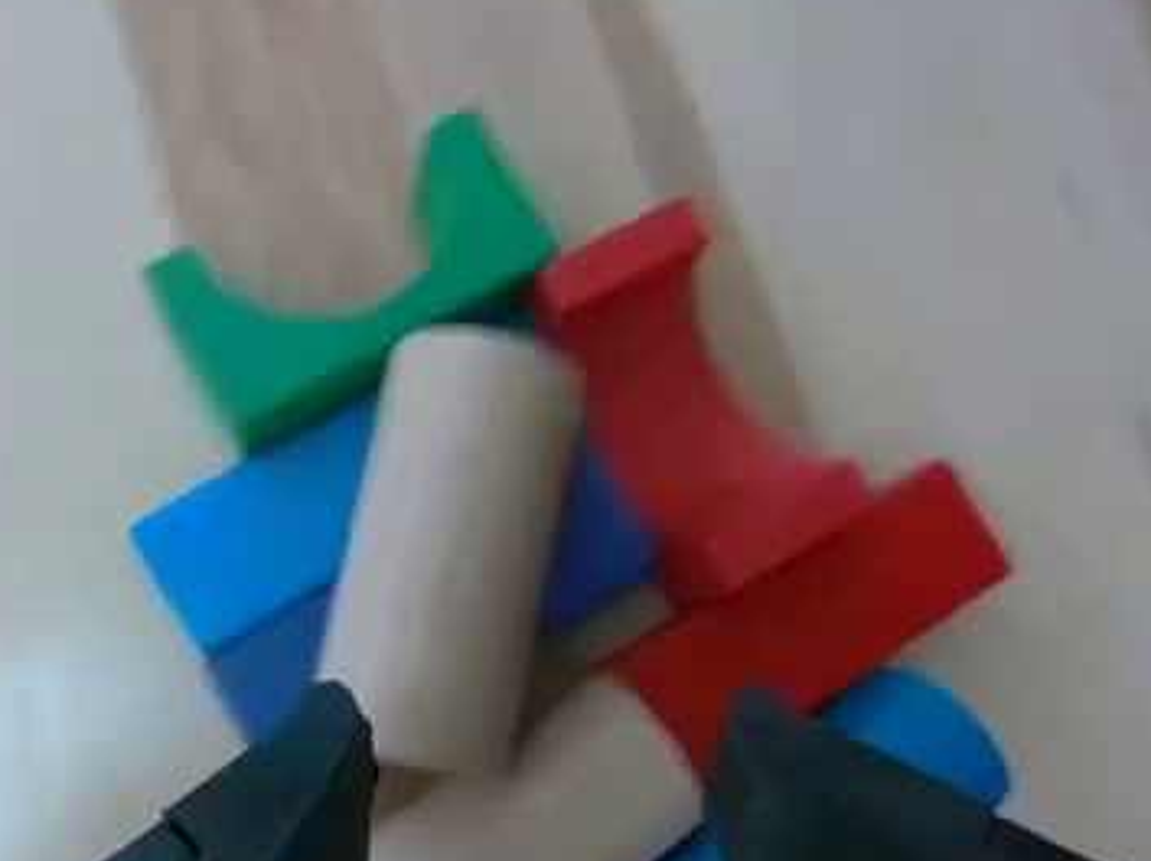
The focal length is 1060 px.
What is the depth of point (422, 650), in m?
0.14
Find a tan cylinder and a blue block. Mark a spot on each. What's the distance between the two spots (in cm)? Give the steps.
Tan cylinder: pixel (435, 614), depth: about 14.4 cm
Blue block: pixel (898, 709), depth: about 16.9 cm
Gap in the image plane: about 7.6 cm
Depth gap = 16.9 - 14.4 = 2.5 cm
Total distance = sqrt(gap in the image plane^2 + depth gap^2) = sqrt(7.6^2 + 2.5^2) = 8.0 cm
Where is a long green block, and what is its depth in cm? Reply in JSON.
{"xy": [282, 363], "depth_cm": 16.0}
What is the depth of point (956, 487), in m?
0.19
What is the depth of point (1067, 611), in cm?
20.5
